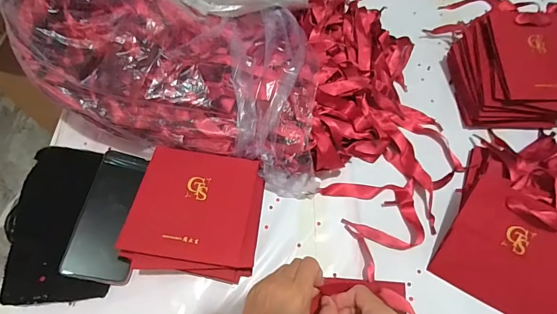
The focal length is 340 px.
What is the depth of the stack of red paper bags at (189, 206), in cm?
44.7
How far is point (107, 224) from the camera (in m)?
0.451
